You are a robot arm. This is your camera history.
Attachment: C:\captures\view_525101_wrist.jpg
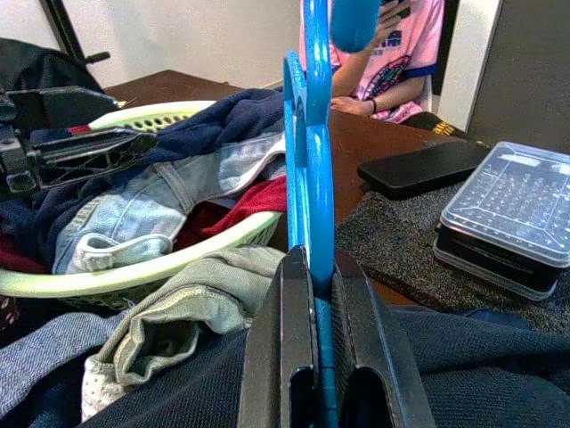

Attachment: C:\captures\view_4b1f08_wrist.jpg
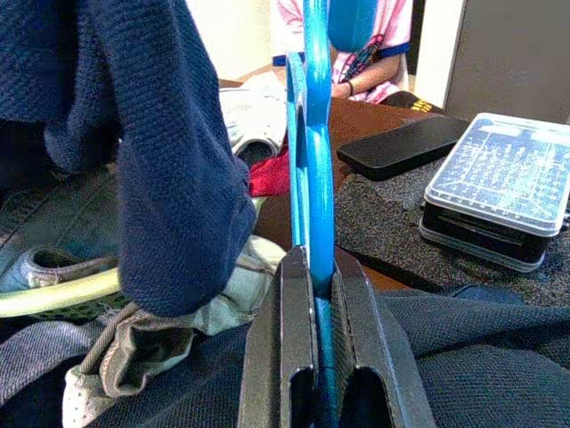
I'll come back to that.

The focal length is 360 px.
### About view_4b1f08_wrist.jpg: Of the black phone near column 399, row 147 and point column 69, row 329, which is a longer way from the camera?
black phone near column 399, row 147

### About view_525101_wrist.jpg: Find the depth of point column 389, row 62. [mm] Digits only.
1049

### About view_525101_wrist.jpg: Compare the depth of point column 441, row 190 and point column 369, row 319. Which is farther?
point column 441, row 190

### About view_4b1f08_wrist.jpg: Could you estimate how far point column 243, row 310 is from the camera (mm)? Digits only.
178

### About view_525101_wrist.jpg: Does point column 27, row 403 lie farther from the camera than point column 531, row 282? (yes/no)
no

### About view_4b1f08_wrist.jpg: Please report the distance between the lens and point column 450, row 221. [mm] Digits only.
257

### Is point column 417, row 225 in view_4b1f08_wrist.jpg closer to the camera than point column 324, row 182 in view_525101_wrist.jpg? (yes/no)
no

